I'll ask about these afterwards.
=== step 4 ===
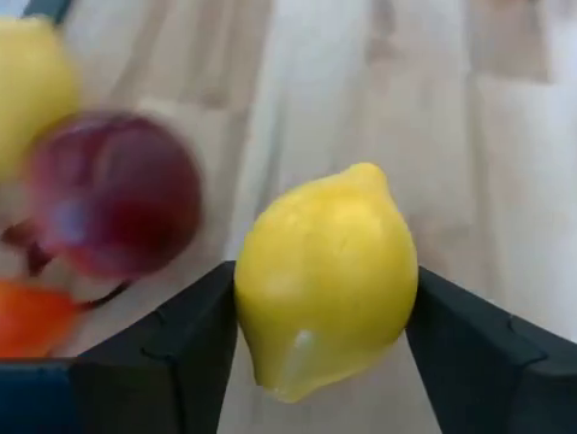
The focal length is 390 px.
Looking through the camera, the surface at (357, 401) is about 12.1 centimeters away.
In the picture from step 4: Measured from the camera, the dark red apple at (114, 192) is 9.6 centimeters away.
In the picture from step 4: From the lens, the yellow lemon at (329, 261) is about 8.4 centimeters away.
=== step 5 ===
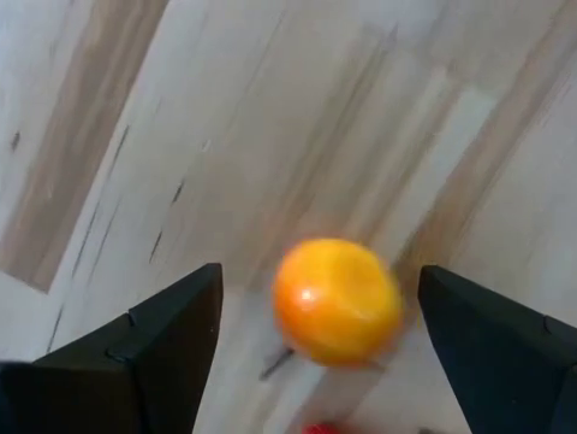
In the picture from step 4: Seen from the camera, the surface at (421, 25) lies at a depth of 18.3 centimeters.
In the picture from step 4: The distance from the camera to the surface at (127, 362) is 5.8 centimeters.
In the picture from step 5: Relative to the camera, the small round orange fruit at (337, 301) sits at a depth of 9.3 centimeters.
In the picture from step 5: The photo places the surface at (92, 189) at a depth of 11.5 centimeters.
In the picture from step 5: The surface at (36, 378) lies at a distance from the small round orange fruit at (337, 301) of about 6.6 centimeters.
